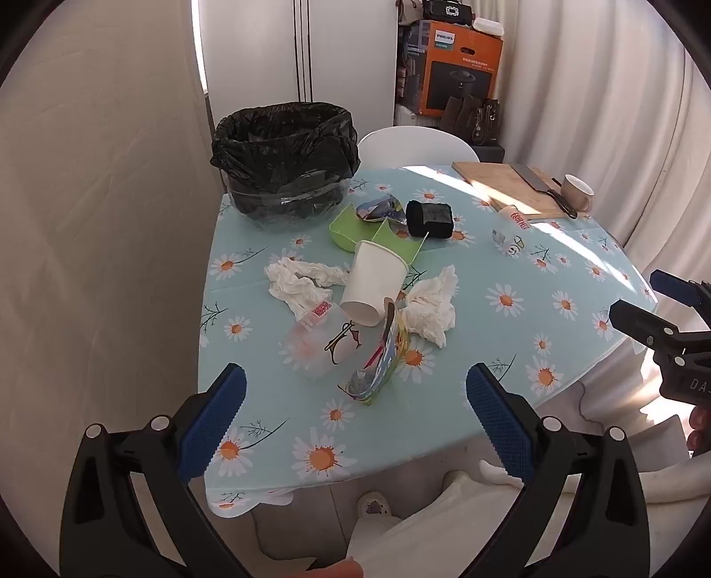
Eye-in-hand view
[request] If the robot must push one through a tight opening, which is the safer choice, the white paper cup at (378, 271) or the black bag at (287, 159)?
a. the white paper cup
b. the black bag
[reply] a
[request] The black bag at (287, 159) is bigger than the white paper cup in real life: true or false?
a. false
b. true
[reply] b
